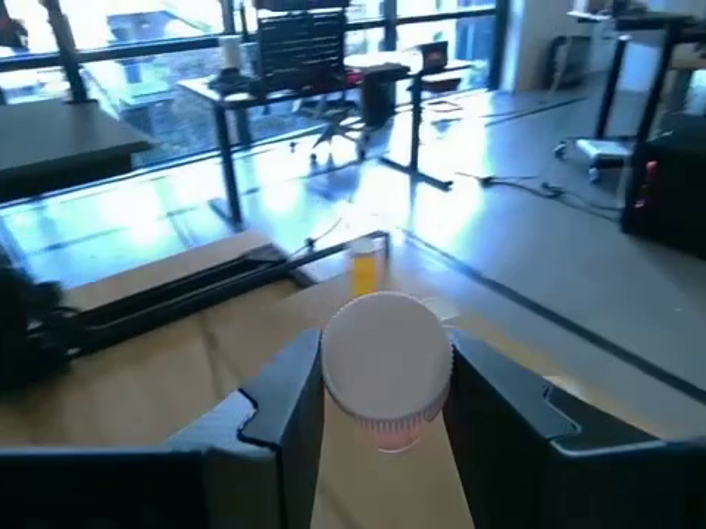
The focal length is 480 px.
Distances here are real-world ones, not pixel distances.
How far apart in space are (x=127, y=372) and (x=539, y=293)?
6.266 ft

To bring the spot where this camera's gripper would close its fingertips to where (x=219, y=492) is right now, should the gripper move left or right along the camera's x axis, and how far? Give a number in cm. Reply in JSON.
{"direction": "left", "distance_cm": 1.8}

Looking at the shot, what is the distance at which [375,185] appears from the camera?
3.223 m

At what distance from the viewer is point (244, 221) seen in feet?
9.314

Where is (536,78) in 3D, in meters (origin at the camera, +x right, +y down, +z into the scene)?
(1.990, -2.028, 5.222)

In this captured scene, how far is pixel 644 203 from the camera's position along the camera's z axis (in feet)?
8.256

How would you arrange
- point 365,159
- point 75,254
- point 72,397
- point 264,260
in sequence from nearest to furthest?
point 72,397 < point 264,260 < point 75,254 < point 365,159

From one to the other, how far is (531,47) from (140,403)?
5.503 meters

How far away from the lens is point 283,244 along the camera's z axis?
259.2 centimetres

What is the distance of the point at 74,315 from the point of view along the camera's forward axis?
62.0 centimetres

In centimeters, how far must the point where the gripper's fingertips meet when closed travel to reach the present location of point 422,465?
39.7

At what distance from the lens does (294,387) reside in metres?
0.074

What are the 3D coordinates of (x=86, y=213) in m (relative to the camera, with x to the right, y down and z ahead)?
(-1.701, -0.323, 2.974)

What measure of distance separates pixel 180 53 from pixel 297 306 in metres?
3.439

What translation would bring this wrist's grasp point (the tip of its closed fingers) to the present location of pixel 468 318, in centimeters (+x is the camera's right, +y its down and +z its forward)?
(9.4, 2.9, 31.3)

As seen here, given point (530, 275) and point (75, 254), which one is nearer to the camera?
point (530, 275)

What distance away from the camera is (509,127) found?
424.1 cm

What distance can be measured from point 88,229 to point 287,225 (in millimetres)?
1196

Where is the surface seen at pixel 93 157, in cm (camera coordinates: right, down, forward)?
(-48.4, -19.9, 87.0)

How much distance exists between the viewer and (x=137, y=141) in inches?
36.10

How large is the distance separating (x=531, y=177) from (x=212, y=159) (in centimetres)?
240.1

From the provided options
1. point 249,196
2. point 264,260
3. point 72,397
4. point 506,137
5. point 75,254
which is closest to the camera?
point 72,397

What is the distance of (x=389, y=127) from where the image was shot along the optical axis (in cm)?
416.8

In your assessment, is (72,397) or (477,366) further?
(72,397)

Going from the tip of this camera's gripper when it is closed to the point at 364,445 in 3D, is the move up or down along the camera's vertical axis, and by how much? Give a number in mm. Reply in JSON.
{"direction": "down", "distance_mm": 164}

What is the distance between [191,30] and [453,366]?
389.1cm

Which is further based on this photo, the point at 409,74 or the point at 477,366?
the point at 409,74
